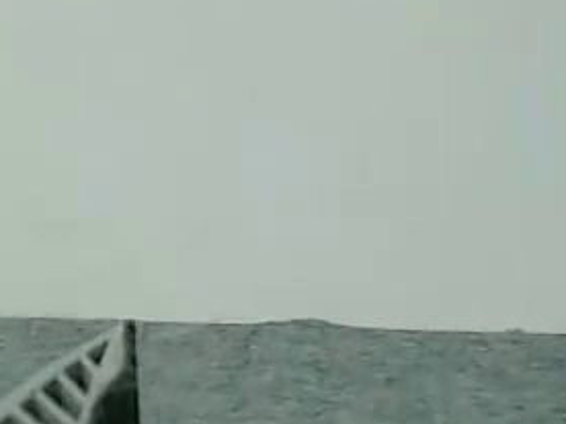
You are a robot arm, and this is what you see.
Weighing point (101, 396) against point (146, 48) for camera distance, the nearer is point (101, 396).
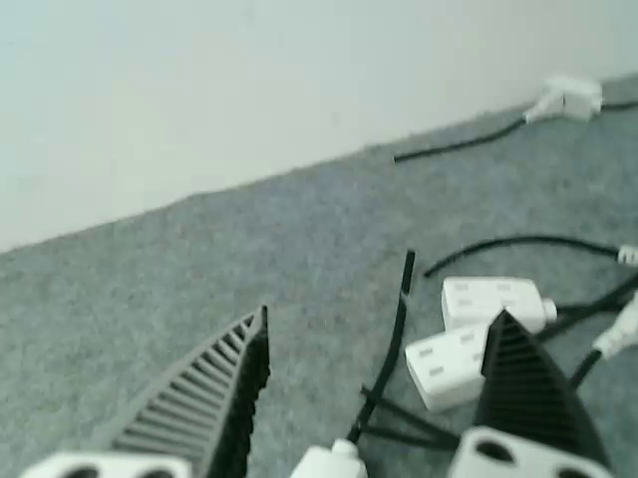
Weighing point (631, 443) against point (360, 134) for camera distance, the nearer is point (631, 443).
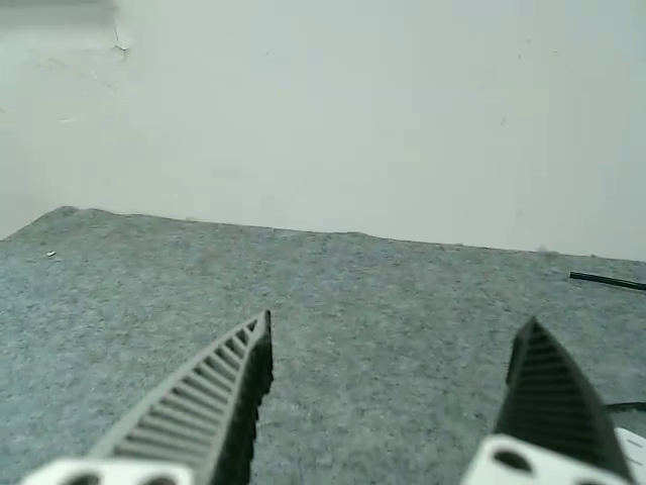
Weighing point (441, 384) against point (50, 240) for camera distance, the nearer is point (441, 384).
